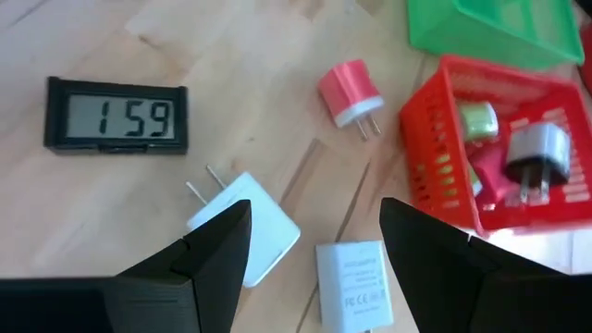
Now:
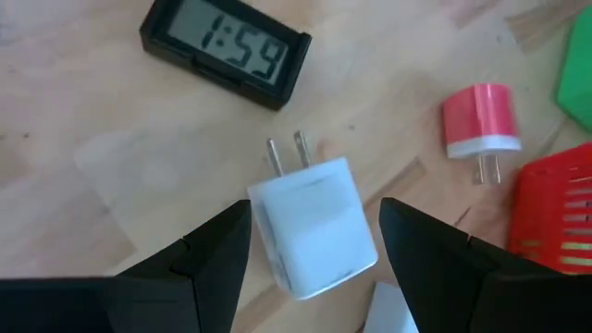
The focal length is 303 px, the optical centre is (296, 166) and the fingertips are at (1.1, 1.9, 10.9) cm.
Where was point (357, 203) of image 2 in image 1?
[269, 202]
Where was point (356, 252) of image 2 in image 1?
[281, 236]
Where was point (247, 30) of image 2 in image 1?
[132, 104]
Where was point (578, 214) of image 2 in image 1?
[440, 134]
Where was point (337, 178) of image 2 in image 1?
[247, 189]
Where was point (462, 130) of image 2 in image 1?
[339, 104]
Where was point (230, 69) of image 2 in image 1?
[132, 141]
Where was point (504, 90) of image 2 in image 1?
[358, 63]
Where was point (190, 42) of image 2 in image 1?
[89, 134]
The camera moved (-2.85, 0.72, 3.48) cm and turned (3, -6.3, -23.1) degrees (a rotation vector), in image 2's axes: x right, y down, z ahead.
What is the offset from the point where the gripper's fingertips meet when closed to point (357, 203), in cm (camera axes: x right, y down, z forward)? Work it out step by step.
Match in image 1: (269, 202)
Lens distortion: small
Corrected for the turn = (269, 202) rotated by (-3, 6.3, 23.1) degrees = (286, 211)
Shift in x = 286 - 357 = -71 px
Pixels from centre = 286 - 296 = -10 px
Depth = (focal length * move right - pixels from centre * move ahead) / shift = (303 * (-2.85) - (-10) * 3.48) / (-71) = (-863.55 - (-34.8)) / (-71) = -828.75 / (-71) = 11.7 cm
Right of the camera = (x - centre x) * depth / focal length = (357 - 296) * 11.7 / 303 = 2.4 cm
Down from the camera = (y - centre y) * depth / focal length = (203 - 166) * 11.7 / 303 = 1.4 cm
From the fingertips = (right, down, depth) - fingertips = (2.4, 1.4, 11.7) - (1.1, 1.9, 10.9) = (1.3, -0.5, 0.8) cm
If I closed now, would that point be between the fingertips? maybe
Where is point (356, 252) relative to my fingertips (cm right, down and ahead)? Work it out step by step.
Match in image 1: (281, 236)
Lens distortion: small
Corrected for the turn = (281, 236) rotated by (-3, 6.3, 23.1) degrees = (284, 247)
Shift in x = 284 - 356 = -72 px
Pixels from centre = 284 - 296 = -12 px
Depth = (focal length * move right - pixels from centre * move ahead) / shift = (303 * (-2.85) - (-12) * 3.48) / (-72) = (-863.55 - (-41.76)) / (-72) = -821.79 / (-72) = 11.4 cm
Right of the camera = (x - centre x) * depth / focal length = (356 - 296) * 11.4 / 303 = 2.3 cm
Down from the camera = (y - centre y) * depth / focal length = (252 - 166) * 11.4 / 303 = 3.2 cm
From the fingertips = (right, down, depth) - fingertips = (2.3, 3.2, 11.4) - (1.1, 1.9, 10.9) = (1.2, 1.3, 0.5) cm
If I closed now, would that point be between the fingertips? maybe
